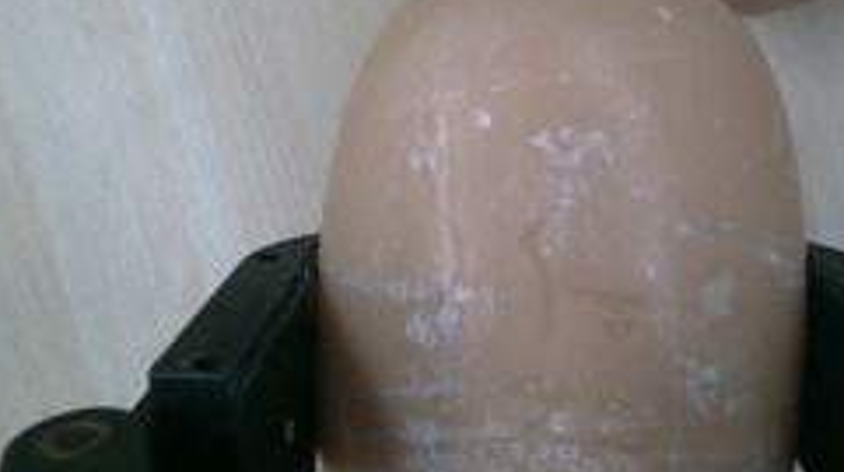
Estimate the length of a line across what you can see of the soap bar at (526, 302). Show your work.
Physical span: about 5.1 cm
Opposite edges: (320, 302), (803, 302)
Span in the image = 803 - 320 = 483 px
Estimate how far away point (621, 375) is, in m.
0.070
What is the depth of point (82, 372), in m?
0.158
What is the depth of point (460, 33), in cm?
7.7
